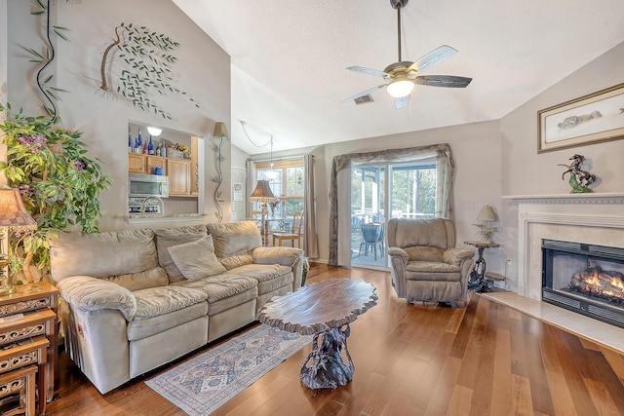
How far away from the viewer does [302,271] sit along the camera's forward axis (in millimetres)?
3715

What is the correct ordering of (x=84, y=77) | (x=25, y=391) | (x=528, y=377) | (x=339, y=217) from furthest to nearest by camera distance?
(x=339, y=217), (x=84, y=77), (x=528, y=377), (x=25, y=391)

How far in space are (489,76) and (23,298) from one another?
15.2 ft

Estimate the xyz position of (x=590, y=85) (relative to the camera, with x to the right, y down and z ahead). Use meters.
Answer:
(2.95, -1.30, 3.02)

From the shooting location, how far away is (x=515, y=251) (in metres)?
3.92

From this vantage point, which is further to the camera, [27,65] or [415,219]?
[415,219]

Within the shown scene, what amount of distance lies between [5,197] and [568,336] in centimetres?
450

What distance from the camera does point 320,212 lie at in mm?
5809

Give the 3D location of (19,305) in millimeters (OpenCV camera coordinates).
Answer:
(-1748, 583, 1704)

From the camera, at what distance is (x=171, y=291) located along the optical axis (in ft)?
7.66

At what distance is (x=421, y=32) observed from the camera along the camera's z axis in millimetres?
2836

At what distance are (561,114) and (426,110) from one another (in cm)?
153

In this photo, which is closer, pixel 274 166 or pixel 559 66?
pixel 559 66

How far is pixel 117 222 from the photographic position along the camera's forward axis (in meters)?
2.81

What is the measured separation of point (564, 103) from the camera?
3.26 m

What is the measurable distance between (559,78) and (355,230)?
358cm

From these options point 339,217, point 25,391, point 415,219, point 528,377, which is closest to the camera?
point 25,391

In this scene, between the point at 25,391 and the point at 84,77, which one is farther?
the point at 84,77

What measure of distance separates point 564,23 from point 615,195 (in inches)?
65.7

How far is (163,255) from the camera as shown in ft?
9.29

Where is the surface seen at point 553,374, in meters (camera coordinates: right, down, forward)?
(1.75, 1.21, 2.07)

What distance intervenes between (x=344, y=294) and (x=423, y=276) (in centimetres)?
161

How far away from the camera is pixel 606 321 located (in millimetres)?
2877
